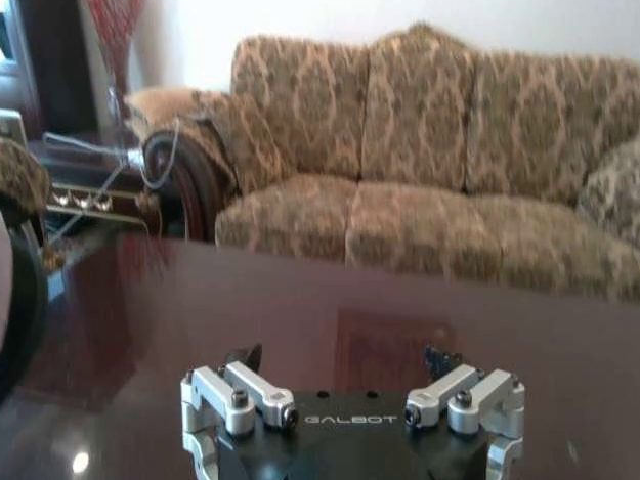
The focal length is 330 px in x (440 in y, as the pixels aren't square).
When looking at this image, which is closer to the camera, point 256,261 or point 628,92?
point 256,261

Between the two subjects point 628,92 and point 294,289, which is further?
point 628,92

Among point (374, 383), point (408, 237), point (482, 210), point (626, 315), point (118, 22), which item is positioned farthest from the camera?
point (118, 22)

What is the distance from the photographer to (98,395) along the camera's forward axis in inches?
20.17

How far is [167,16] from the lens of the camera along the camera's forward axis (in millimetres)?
2125

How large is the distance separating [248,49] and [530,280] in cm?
157.5

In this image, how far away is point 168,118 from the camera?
1721 mm

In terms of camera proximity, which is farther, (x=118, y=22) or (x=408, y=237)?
(x=118, y=22)

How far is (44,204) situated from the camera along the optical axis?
112.0 centimetres

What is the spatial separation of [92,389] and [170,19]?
6.917 ft

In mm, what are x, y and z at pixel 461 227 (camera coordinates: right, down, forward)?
(543, -36, 1272)

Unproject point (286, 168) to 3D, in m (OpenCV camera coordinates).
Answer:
(-0.173, -0.276, 1.714)

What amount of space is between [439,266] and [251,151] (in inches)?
34.46

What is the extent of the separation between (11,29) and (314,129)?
1.76 m

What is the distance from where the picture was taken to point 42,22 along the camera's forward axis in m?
1.98

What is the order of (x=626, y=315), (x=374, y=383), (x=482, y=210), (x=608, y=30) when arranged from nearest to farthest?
1. (x=374, y=383)
2. (x=626, y=315)
3. (x=482, y=210)
4. (x=608, y=30)

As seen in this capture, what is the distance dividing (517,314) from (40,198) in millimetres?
1455

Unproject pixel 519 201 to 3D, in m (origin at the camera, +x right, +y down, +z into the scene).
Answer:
(0.978, -0.143, 1.615)

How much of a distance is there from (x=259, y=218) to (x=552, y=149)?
141.5 cm

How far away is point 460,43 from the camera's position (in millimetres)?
1795

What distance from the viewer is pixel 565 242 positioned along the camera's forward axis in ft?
3.96

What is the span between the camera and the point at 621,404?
54.7cm

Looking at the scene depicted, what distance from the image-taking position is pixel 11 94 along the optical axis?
2020 mm
